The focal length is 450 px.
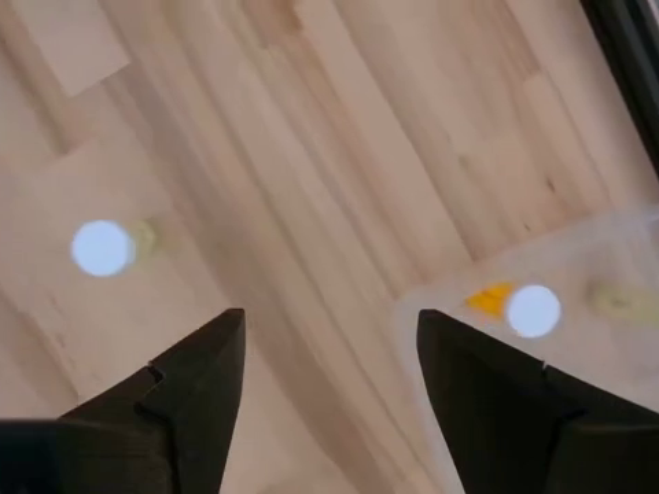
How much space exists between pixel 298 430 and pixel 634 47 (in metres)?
0.31

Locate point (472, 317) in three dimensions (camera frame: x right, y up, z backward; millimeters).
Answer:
(92, -46, -294)

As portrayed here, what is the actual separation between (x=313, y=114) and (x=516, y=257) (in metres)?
0.16

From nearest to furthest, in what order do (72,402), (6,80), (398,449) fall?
(6,80) < (72,402) < (398,449)

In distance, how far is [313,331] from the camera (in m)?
0.28

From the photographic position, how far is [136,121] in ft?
0.83

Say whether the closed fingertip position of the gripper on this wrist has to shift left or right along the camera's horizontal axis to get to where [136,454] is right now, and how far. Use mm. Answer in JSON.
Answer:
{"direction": "left", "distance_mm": 23}

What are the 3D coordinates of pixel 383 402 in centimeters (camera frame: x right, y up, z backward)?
(3.5, -10.2, -29.2)

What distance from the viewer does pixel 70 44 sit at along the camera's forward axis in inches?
9.58

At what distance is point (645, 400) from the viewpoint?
1.044 feet

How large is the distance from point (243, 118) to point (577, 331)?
0.842 ft

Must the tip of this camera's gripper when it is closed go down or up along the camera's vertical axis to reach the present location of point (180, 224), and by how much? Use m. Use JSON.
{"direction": "up", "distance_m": 0.032}

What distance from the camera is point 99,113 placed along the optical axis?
0.819ft

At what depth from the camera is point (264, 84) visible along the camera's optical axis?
0.854 feet

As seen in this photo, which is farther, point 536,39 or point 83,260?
point 536,39

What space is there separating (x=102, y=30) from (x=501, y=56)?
23.8cm

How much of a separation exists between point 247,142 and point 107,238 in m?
0.10

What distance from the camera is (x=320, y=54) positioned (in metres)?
0.26

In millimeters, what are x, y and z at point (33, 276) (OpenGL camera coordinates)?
(-179, -18, -254)

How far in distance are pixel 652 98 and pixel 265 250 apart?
0.25 meters

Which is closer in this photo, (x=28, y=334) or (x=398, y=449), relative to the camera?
(x=28, y=334)

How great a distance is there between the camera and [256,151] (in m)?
0.26

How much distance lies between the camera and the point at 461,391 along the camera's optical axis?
8.6 centimetres

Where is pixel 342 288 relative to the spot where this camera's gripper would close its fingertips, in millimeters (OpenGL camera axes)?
(5, -7, -170)

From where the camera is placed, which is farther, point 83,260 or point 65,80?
point 65,80

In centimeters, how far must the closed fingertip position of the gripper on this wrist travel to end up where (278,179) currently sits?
17.2

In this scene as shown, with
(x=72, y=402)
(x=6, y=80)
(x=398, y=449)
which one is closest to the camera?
(x=6, y=80)
